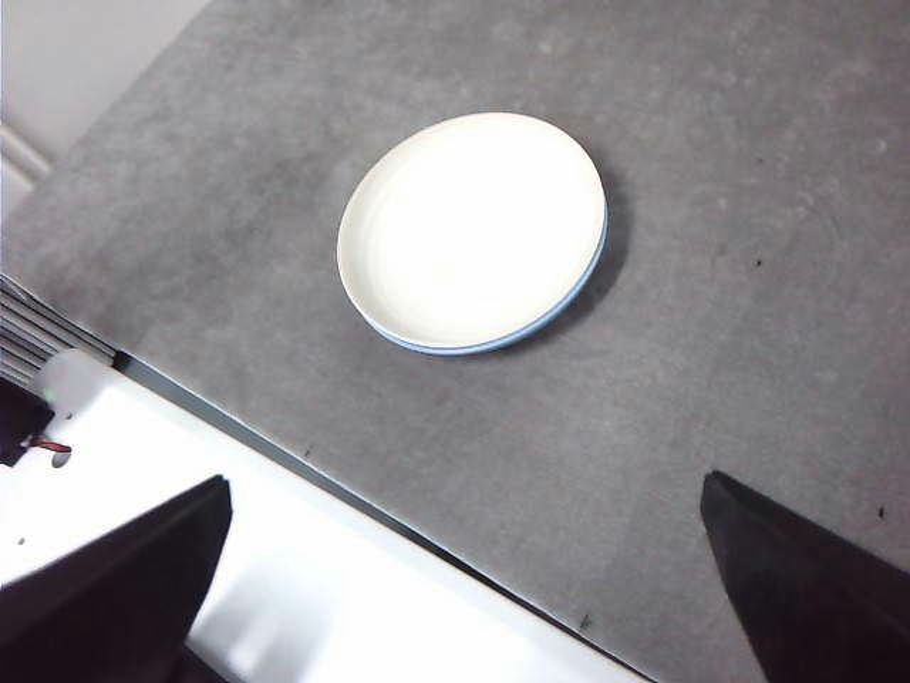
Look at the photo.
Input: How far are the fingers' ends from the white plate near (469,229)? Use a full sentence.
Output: The separation between the fingertips and the white plate near (469,229) measures 39.3 cm.
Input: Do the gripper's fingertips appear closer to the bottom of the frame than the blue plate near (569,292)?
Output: Yes.
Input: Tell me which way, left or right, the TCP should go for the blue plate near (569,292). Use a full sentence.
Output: Relative to the end effector, the blue plate near (569,292) falls on the right.
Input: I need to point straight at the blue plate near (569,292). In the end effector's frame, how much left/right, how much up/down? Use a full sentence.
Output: The alignment correction needed for the blue plate near (569,292) in the tool frame is 6.7 cm to the right and 5.1 cm down.
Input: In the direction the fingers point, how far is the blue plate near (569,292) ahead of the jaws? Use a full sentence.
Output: Moving straight along its axis, the tool tip reaches the level of the blue plate near (569,292) after 29.8 cm.
